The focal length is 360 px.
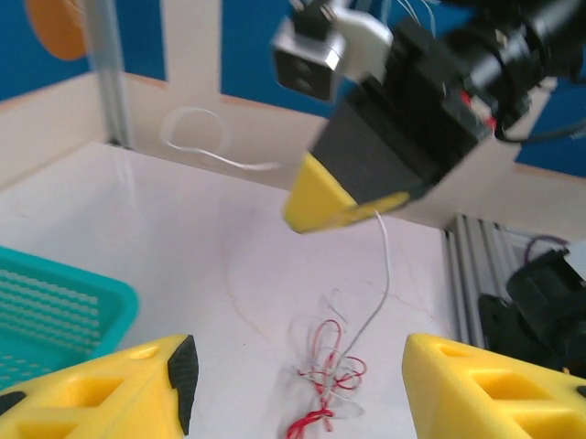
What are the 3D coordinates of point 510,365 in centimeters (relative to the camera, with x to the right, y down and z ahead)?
(4.4, 3.0, 7.2)

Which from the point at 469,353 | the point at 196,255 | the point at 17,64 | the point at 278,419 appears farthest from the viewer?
the point at 17,64

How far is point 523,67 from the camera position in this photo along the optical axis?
0.584ft

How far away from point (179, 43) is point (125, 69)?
141mm

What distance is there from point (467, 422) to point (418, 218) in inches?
27.39

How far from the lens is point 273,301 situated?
463 mm

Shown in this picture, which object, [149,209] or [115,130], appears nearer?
[149,209]

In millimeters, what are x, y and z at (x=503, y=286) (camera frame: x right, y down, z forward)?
(318, 103, 541)

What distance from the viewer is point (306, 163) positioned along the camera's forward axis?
17.3 cm

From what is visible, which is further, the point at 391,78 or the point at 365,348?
the point at 365,348

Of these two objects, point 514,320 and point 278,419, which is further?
point 514,320

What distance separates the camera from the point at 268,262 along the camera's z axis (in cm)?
51.9

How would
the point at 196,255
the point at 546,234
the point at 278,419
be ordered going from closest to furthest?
1. the point at 278,419
2. the point at 196,255
3. the point at 546,234

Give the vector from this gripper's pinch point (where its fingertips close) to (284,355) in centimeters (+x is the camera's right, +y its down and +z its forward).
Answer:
(-1.2, 11.8, 30.9)

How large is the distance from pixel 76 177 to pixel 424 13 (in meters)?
0.625

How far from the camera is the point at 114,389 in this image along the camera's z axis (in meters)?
0.072

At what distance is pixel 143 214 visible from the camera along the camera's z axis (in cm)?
56.7

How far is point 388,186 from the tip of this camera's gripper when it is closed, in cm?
10.0

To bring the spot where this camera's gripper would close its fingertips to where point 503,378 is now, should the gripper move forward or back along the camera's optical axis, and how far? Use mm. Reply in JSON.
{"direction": "back", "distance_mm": 22}

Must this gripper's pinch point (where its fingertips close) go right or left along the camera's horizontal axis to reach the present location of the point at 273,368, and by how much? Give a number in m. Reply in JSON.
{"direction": "left", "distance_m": 0.024}

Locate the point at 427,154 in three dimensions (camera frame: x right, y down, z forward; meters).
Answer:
(0.064, -0.031, 0.173)

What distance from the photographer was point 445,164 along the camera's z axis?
0.562ft

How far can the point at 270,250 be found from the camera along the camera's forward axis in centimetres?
53.9

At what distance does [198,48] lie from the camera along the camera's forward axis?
0.649 meters

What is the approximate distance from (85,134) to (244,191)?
0.350m

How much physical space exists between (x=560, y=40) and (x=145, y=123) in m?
0.753

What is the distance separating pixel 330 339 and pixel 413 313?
12.6 centimetres
